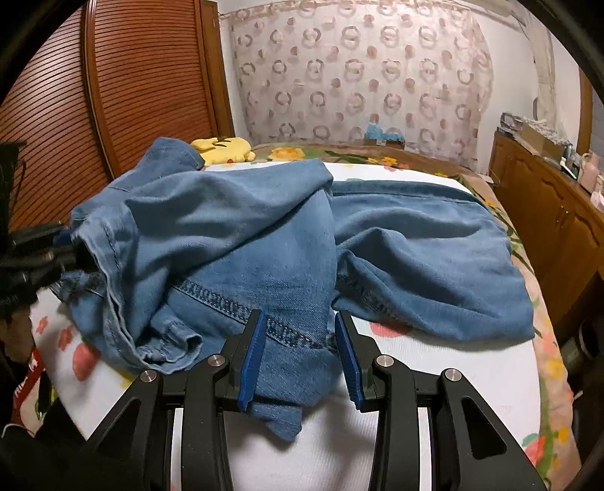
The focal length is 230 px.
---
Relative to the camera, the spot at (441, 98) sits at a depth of 4.1 ft.
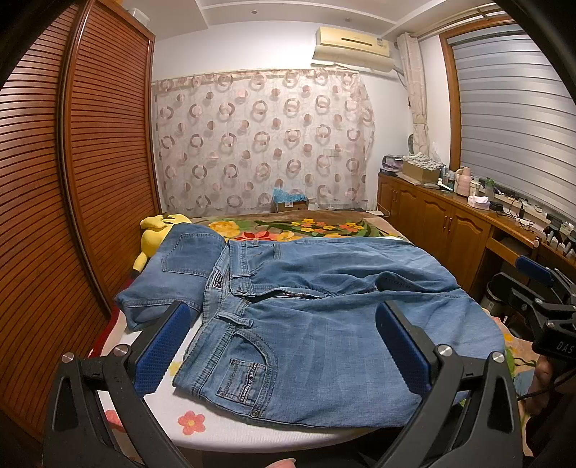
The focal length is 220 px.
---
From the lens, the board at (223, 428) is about 0.6 ft away.
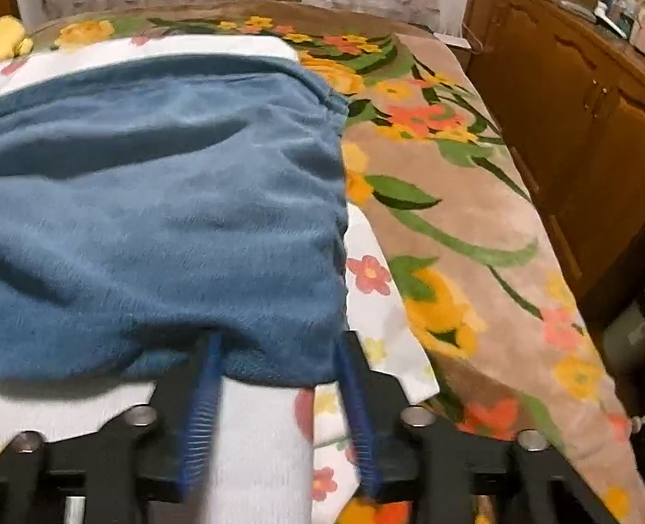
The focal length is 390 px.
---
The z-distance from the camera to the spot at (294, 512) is 0.3 ft.
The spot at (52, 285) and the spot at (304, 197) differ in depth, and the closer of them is the spot at (52, 285).
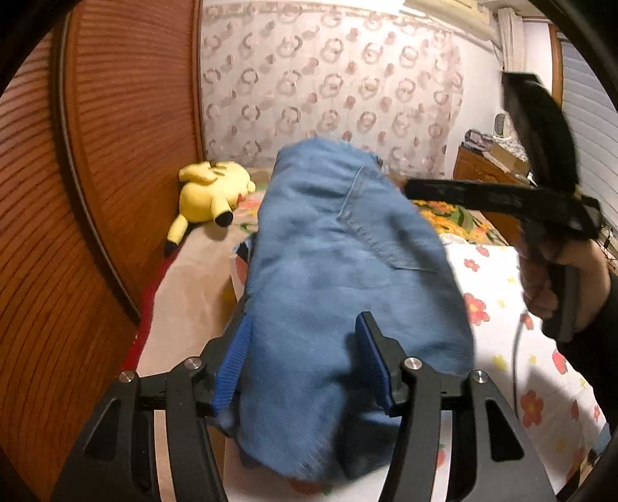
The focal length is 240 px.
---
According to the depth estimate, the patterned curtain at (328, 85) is 4.8 ft from the camera.
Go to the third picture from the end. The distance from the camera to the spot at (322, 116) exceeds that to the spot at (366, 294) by 5.2 ft.
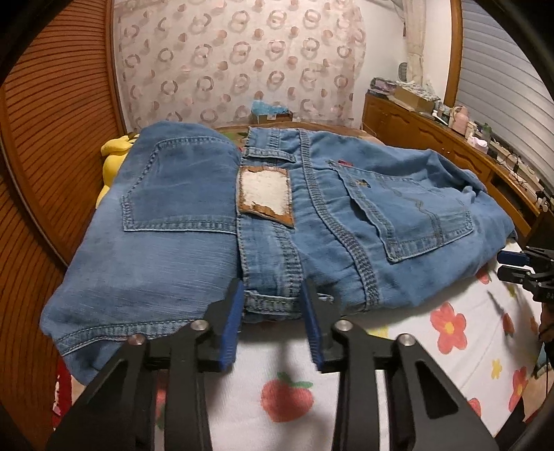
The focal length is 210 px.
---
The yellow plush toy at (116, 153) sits 2.0 ft from the camera.
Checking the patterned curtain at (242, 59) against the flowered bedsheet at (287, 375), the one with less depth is the flowered bedsheet.
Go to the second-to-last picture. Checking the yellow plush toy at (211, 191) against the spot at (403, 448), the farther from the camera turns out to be the yellow plush toy at (211, 191).
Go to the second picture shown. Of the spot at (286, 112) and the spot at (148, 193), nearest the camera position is the spot at (148, 193).
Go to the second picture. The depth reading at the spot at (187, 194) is 6.9 ft.
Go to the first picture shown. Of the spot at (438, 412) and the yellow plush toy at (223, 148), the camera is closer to the spot at (438, 412).
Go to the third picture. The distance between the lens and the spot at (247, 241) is 0.5 ft.
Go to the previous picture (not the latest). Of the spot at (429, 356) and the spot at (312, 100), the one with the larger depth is the spot at (312, 100).
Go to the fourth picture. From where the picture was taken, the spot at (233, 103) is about 5.0 ft away.
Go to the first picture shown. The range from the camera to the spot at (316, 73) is 4.8 ft.
